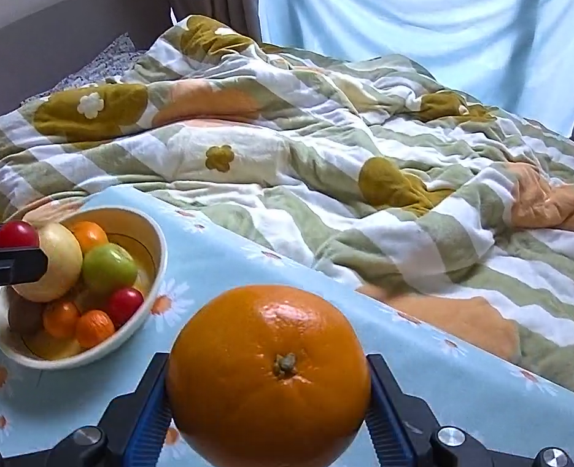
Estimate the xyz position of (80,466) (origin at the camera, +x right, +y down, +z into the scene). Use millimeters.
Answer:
(-41, 46, 56)

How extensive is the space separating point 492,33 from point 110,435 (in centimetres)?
145.5

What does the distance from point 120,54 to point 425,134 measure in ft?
3.746

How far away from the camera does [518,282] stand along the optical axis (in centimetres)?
55.3

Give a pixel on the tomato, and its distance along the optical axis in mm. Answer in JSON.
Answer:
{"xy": [15, 235], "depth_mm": 159}

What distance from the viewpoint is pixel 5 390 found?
0.850 ft

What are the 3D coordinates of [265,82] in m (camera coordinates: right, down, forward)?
(-0.048, -0.371, 0.870)

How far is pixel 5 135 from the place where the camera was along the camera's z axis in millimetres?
809

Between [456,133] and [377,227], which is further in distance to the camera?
[456,133]

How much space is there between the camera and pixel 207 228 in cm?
41.3

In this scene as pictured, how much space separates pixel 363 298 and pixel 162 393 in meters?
0.272

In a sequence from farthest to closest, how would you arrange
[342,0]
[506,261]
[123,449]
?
[342,0] → [506,261] → [123,449]

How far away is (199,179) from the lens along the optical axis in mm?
781

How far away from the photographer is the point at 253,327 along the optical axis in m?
0.094

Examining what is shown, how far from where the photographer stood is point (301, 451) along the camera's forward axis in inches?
3.27

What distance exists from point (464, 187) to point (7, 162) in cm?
109.7

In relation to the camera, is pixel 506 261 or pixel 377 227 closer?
pixel 377 227

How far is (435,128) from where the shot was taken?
2.987 feet
